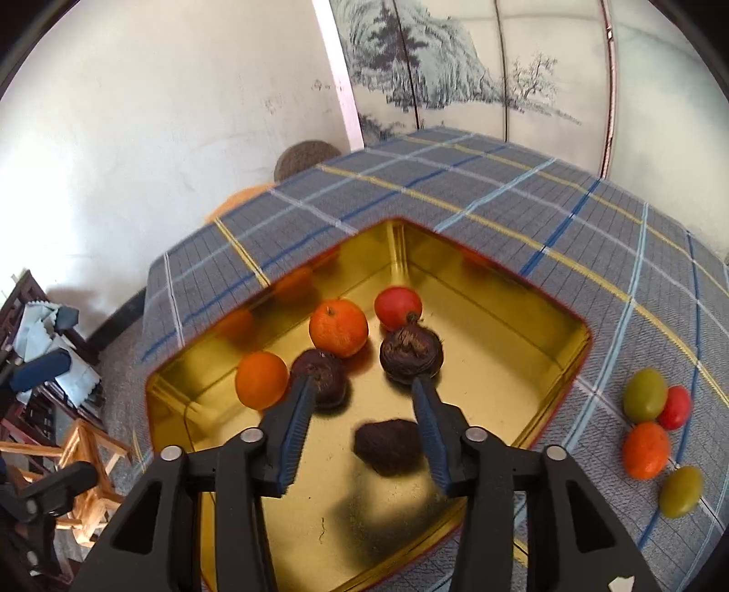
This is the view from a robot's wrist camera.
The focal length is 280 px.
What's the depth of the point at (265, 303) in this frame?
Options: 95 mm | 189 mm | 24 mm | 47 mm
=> 189 mm
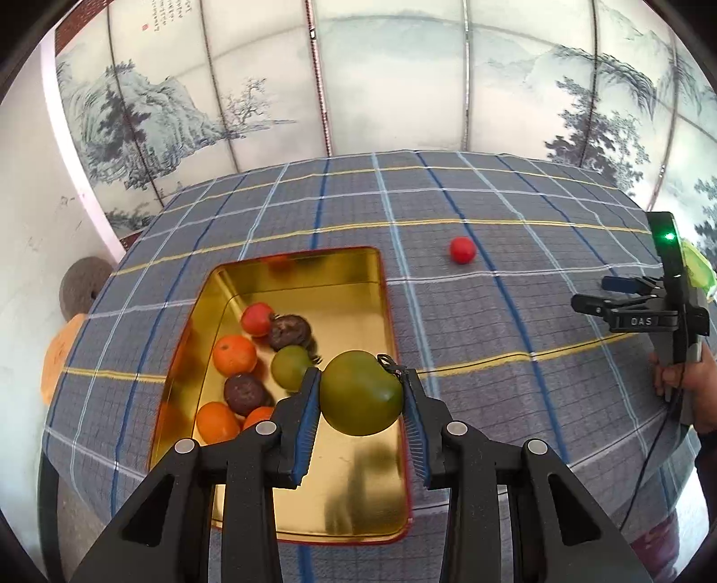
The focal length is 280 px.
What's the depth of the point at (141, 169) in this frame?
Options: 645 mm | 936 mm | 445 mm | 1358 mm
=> 936 mm
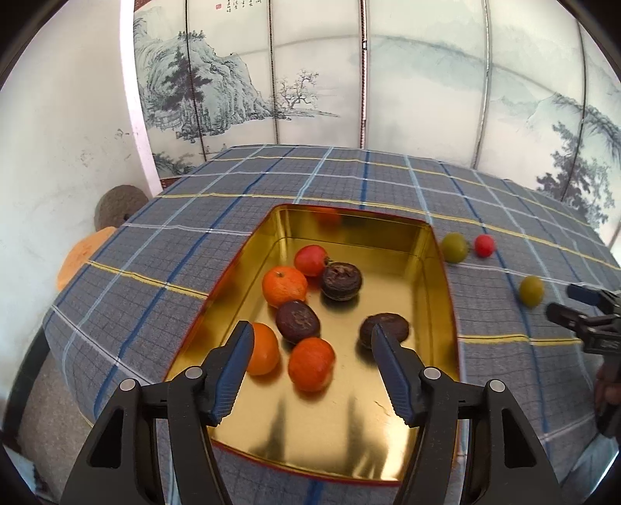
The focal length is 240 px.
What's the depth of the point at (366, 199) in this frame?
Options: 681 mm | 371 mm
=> 371 mm
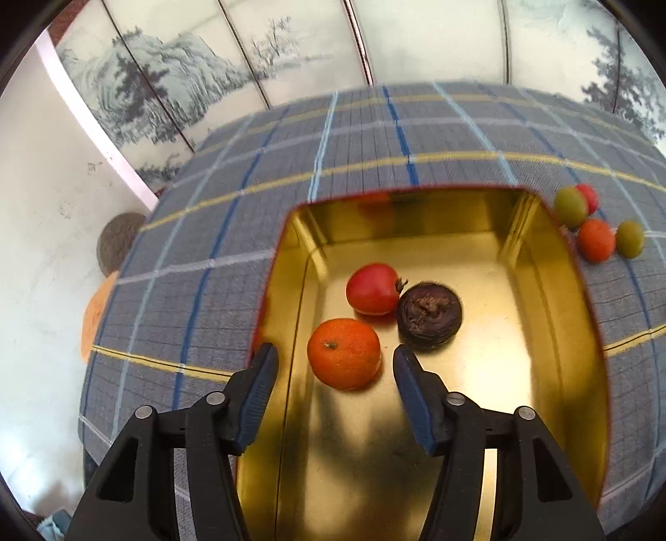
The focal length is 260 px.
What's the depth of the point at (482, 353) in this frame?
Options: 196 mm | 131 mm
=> 131 mm
